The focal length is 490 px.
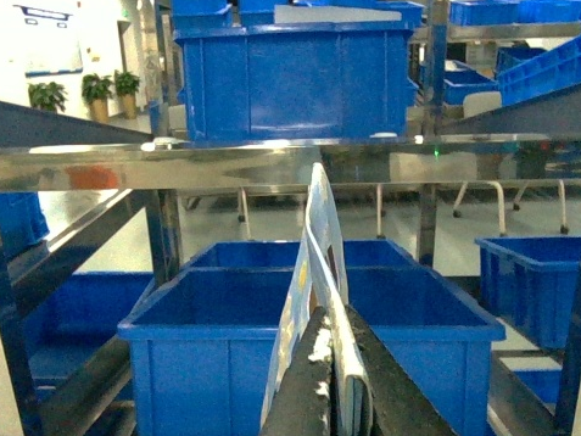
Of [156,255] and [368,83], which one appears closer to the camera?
[368,83]

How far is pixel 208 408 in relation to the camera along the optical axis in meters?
0.617

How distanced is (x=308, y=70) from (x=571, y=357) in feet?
1.651

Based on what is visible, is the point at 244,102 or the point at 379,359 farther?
the point at 244,102

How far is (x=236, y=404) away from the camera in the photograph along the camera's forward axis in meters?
0.615

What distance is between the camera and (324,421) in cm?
6.7

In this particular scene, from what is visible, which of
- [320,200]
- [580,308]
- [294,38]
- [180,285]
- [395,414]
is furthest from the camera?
[180,285]

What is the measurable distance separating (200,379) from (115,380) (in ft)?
1.208

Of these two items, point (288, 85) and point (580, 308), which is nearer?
point (580, 308)

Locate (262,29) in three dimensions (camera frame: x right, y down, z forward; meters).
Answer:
(-0.041, -0.272, 0.704)

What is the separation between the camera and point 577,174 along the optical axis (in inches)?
17.63

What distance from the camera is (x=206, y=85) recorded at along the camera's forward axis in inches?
29.37

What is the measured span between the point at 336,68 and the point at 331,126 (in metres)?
0.084

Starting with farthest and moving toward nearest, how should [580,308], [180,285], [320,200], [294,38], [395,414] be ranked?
[180,285]
[294,38]
[580,308]
[320,200]
[395,414]

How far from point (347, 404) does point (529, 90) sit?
1.060 metres

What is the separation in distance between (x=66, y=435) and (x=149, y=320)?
215 mm

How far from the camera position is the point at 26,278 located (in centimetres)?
69.2

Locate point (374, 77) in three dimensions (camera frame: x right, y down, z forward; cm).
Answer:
(12.4, -20.8, 72.2)

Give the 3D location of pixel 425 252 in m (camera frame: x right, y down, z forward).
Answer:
(0.337, 0.087, 1.226)

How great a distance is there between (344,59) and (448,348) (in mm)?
428

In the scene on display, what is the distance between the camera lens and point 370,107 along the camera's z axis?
0.732 m

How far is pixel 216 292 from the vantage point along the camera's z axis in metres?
0.957

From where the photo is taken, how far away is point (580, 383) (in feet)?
1.686
